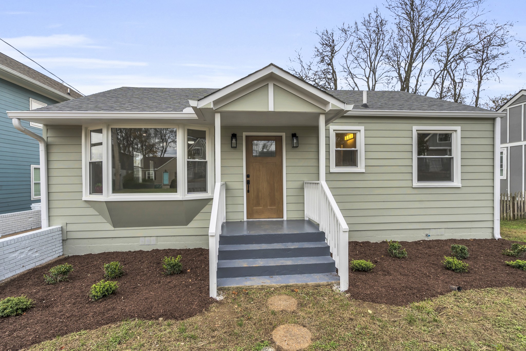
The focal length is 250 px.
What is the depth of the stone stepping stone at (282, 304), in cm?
315.4
